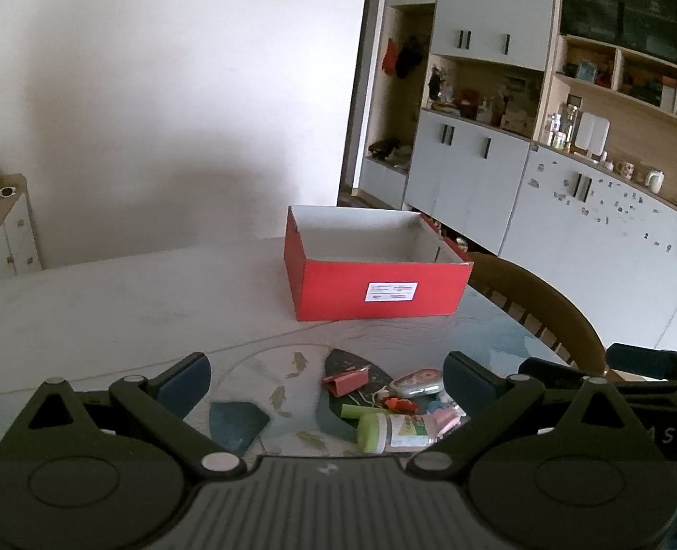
Between the surface at column 619, row 324 and the surface at column 443, row 201, the lens is nearest to the surface at column 619, row 324.
Of the two, the surface at column 119, row 45 and the surface at column 390, row 84, the one nearest the camera is the surface at column 119, row 45.
Of the surface at column 519, row 347 and the surface at column 236, row 7, the more distant from the viewpoint is the surface at column 236, row 7.
The vector from the surface at column 390, row 84 to the surface at column 83, row 148 has a length of 2702 millimetres.
A string stretched from the surface at column 519, row 347 to the surface at column 236, row 7 would measure 1267 millimetres.
